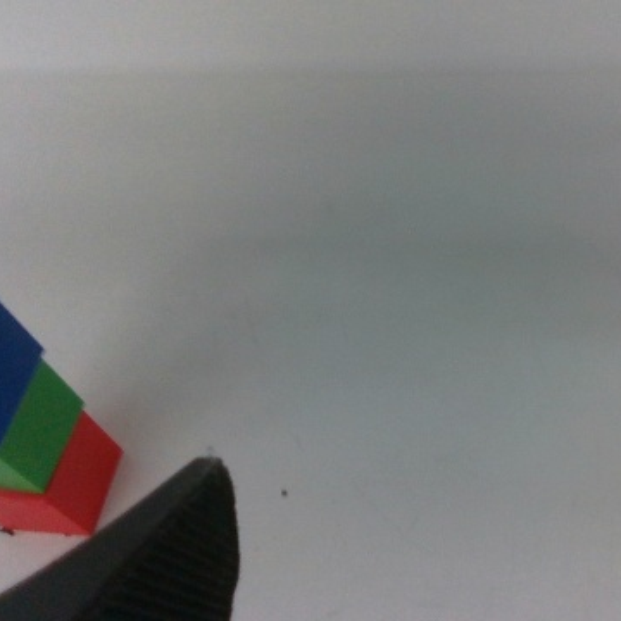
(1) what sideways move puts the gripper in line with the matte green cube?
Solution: left: 19.2 centimeters
